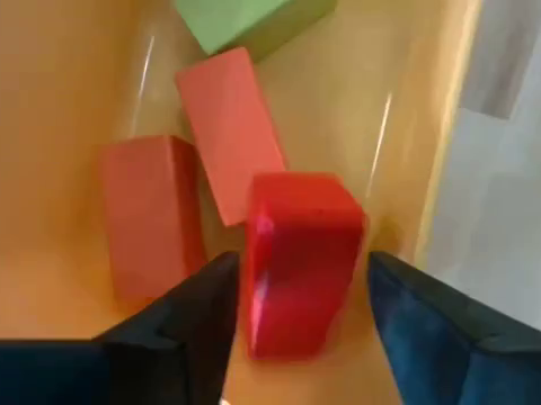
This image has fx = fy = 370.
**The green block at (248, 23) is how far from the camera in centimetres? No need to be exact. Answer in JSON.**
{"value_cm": 13}

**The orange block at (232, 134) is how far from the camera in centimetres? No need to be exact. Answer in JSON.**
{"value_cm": 13}

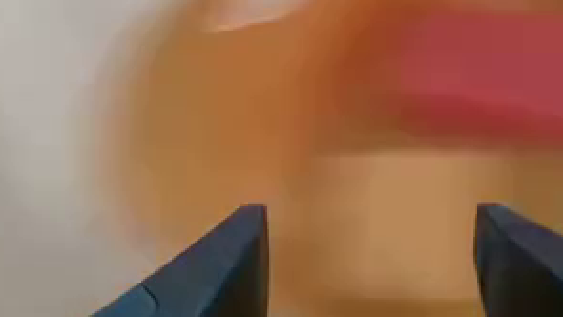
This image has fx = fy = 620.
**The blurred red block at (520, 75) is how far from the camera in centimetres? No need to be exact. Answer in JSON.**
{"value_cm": 16}

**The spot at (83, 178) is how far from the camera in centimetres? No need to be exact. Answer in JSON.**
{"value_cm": 21}

